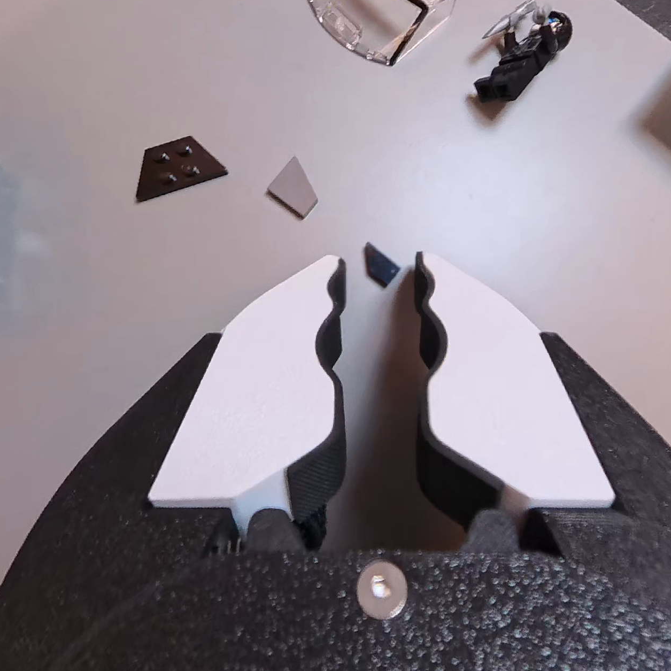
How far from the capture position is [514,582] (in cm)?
5.2

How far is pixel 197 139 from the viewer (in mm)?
151

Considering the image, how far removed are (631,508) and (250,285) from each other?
0.395 feet

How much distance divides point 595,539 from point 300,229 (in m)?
0.121

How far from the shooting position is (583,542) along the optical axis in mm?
58

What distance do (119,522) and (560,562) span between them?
0.192 ft

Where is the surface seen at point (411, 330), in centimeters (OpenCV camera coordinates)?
(2.7, -0.3, 14.5)

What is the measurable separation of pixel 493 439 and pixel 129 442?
0.060 m

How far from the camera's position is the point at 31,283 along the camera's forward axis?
0.497 feet

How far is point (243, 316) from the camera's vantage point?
103 millimetres

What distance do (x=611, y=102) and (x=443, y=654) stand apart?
18.1 cm

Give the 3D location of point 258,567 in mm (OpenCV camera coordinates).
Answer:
(-9, 27, 56)

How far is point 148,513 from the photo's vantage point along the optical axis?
2.68 inches

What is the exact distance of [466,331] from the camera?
0.304 ft

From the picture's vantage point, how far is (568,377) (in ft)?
0.261

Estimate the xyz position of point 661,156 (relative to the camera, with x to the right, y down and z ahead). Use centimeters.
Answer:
(12.3, -6.8, 14.2)

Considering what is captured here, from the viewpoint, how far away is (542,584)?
51mm
